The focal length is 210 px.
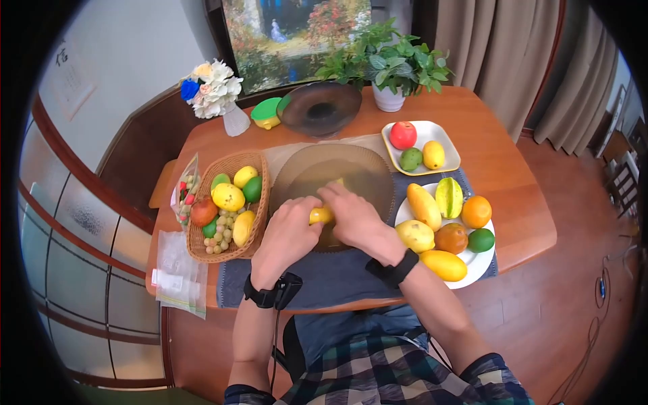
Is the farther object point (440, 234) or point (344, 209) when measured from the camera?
point (440, 234)

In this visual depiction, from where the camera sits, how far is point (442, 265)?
333mm

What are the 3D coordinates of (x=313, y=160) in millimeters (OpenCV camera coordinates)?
(-55, -90, 475)

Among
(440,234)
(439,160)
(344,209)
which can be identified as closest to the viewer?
(344,209)

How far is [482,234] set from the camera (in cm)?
35.8

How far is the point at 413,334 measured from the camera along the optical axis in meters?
0.432

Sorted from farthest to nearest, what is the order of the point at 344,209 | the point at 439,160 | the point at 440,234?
the point at 439,160, the point at 440,234, the point at 344,209

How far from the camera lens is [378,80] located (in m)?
0.439

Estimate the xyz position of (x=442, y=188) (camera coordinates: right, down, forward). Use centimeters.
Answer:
(23.7, -2.6, 43.1)

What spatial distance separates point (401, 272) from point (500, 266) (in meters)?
0.316

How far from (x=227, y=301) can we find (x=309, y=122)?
0.533m

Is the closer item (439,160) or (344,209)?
(344,209)

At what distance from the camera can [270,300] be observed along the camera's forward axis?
0.904ft

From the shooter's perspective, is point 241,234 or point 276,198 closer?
point 241,234

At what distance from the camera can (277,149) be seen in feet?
1.990

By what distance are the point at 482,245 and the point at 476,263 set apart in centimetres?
4.6

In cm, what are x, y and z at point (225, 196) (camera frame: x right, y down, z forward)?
(-25.2, -0.8, 42.2)

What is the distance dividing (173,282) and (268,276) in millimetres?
394

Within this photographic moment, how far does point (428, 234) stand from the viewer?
1.214 feet

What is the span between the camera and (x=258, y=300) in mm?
266

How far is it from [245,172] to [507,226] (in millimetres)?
713

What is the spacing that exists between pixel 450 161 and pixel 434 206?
17.5 centimetres

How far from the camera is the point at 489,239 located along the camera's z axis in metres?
0.355
